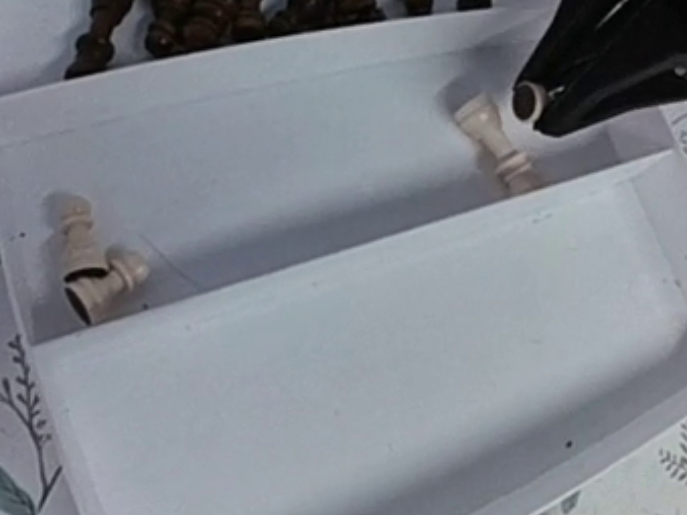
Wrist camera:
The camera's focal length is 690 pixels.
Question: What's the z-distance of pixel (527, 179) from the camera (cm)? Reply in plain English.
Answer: The distance between the lens and pixel (527, 179) is 28.0 cm.

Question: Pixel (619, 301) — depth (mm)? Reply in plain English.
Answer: Relative to the camera, pixel (619, 301) sits at a depth of 279 mm.

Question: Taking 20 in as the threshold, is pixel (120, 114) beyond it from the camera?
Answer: no

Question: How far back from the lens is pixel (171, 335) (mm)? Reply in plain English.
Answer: The depth of pixel (171, 335) is 226 mm.

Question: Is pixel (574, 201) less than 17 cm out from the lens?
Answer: no

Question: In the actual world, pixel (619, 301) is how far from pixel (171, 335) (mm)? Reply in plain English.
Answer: The segment joining pixel (619, 301) and pixel (171, 335) has a length of 183 mm.

